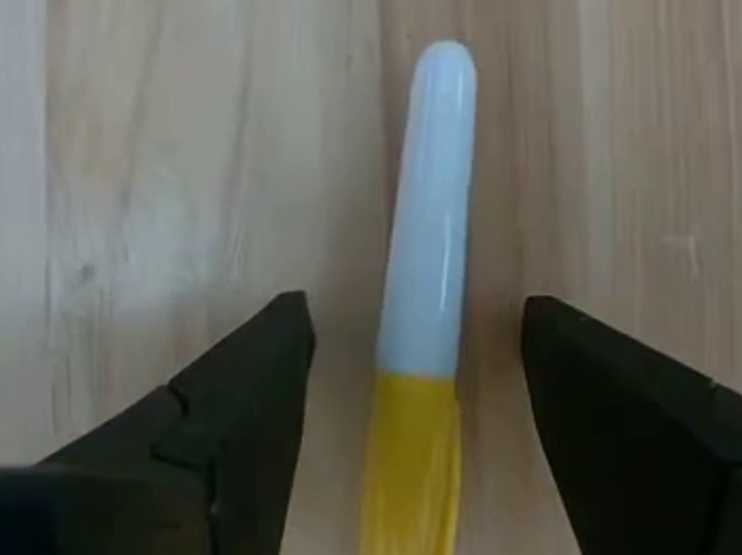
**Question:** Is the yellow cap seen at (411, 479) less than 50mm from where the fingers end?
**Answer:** Yes.

